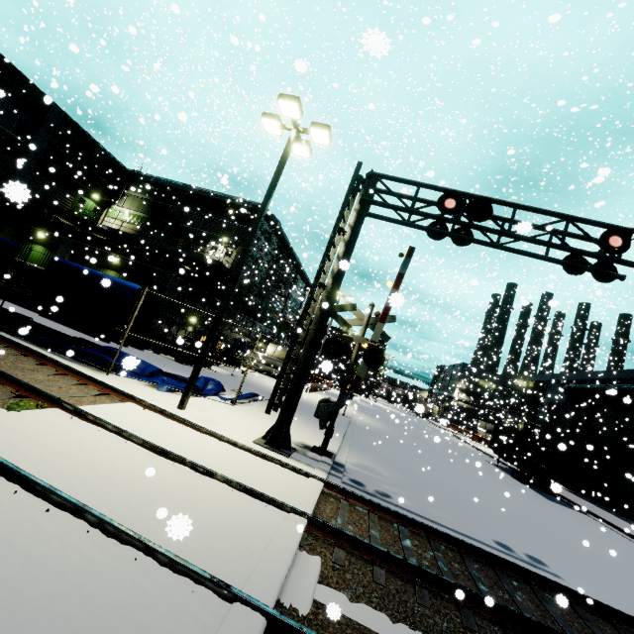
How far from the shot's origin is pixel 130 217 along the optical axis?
31688 mm

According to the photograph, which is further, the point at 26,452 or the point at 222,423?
the point at 222,423

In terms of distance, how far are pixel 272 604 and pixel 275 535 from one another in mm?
1294

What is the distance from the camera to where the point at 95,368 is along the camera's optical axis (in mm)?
10867

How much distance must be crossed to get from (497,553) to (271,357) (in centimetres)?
3116

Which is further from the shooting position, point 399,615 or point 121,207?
point 121,207

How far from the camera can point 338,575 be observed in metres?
4.61

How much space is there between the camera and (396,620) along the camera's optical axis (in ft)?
13.7

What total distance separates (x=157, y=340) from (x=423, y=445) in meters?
20.5

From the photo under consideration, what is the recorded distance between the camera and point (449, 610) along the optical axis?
4641 mm

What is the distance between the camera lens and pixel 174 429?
294 inches

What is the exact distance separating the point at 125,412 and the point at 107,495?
3.70m

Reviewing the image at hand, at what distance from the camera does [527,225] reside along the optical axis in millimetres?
3041

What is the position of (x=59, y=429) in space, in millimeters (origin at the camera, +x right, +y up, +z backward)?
(-4428, -1937, -5461)

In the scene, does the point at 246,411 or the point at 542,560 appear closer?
the point at 542,560

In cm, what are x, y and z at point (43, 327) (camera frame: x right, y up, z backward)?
(-1274, -48, -1474)

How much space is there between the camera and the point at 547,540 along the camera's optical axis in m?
10.6

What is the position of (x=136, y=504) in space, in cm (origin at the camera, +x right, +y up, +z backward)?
(-238, -247, -418)

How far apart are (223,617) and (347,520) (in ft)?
13.0

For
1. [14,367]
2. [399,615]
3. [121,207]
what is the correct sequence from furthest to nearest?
[121,207] > [14,367] > [399,615]

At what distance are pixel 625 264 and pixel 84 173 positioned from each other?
125 ft

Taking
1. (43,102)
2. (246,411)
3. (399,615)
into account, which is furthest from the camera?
(43,102)

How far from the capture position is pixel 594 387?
26922 mm
